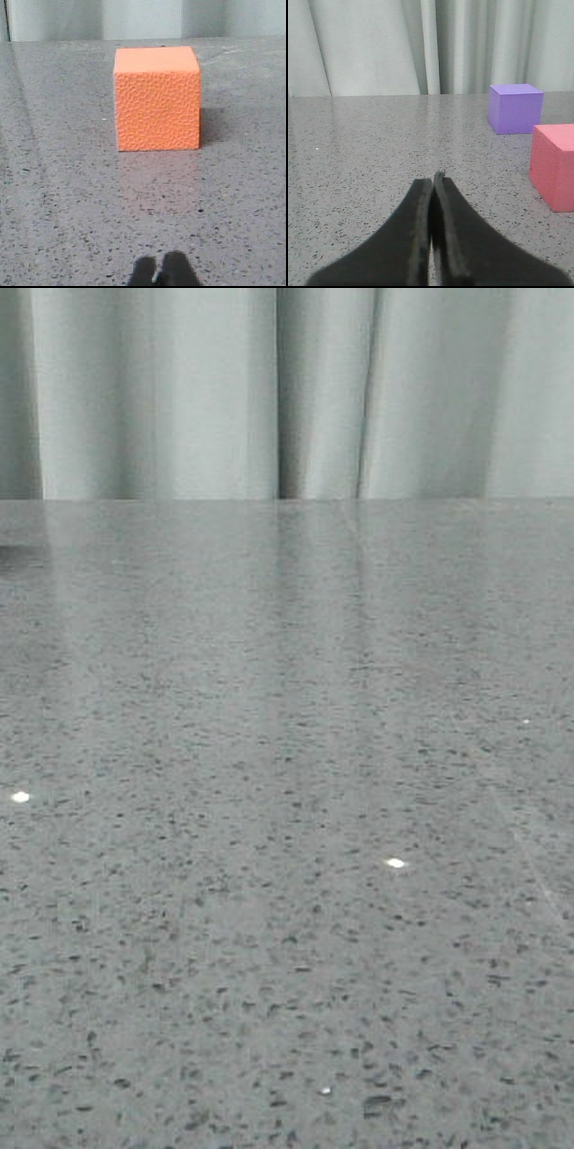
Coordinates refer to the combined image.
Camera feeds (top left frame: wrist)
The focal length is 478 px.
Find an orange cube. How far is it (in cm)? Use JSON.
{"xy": [158, 99], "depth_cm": 33.0}
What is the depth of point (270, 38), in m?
0.64
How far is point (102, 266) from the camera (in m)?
0.24
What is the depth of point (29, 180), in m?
0.31
